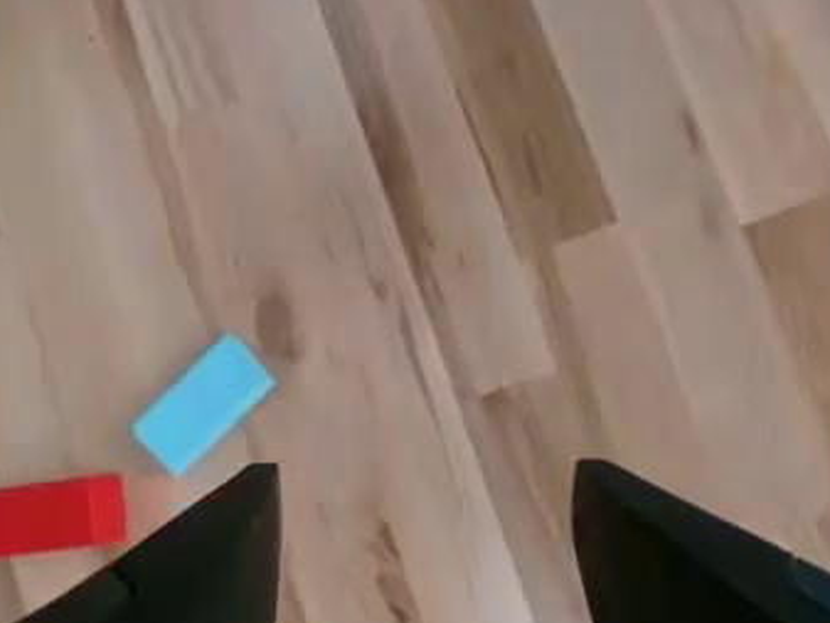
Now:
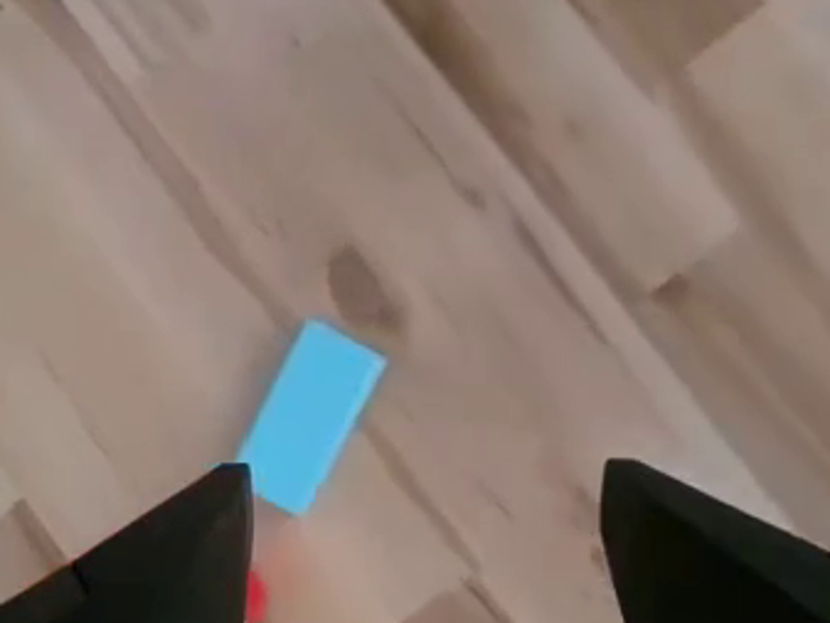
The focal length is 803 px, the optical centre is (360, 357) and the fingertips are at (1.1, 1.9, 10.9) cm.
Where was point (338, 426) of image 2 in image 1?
[225, 418]
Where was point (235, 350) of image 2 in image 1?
[171, 340]
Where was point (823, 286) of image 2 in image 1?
[598, 432]
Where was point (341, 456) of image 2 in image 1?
[220, 442]
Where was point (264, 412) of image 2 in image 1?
[174, 389]
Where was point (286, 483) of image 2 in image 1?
[171, 448]
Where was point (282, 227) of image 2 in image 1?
[236, 263]
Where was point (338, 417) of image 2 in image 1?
[227, 411]
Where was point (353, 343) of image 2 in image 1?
[256, 361]
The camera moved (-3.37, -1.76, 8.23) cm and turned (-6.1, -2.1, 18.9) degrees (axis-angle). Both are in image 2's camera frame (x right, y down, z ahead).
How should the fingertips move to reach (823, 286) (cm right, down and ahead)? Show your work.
Match in image 1: (598, 432)
Lens distortion: small
Corrected for the turn = (598, 432) rotated by (6.1, 2.1, -18.9) degrees = (628, 261)
Disparity in x = 628 - 823 = -195 px
Pixels from centre = 628 - 360 = 268 px
Depth = (focal length * move right - pixels from centre * move ahead) / disparity = (803 * (-3.37) - 268 * 8.23) / (-195) = (-2706.11 - 2205.64) / (-195) = -4911.75 / (-195) = 25.2 cm
Right of the camera: about 14.7 cm
Down from the camera: about -2.2 cm
Offset = (right, down, depth) - fingertips = (14.7, -2.2, 25.2) - (1.1, 1.9, 10.9) = (13.6, -4.1, 14.3) cm
Between the fingers? no
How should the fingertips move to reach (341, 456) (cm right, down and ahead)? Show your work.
Match in image 1: (220, 442)
Lens distortion: small
Corrected for the turn = (220, 442) rotated by (6.1, 2.1, -18.9) degrees = (271, 393)
Disparity in x = 271 - 341 = -70 px
Pixels from centre = 271 - 360 = -89 px
Depth = (focal length * move right - pixels from centre * move ahead) / disparity = (803 * (-3.37) - (-89) * 8.23) / (-70) = (-2706.11 - (-732.47)) / (-70) = -1973.64 / (-70) = 28.2 cm
Right of the camera = (x - centre x) * depth / focal length = (341 - 360) * 28.2 / 803 = -0.7 cm
Down from the camera = (y - centre y) * depth / focal length = (456 - 357) * 28.2 / 803 = 3.5 cm
Offset = (right, down, depth) - fingertips = (-0.7, 3.5, 28.2) - (1.1, 1.9, 10.9) = (-1.8, 1.6, 17.3) cm
Between the fingers? no
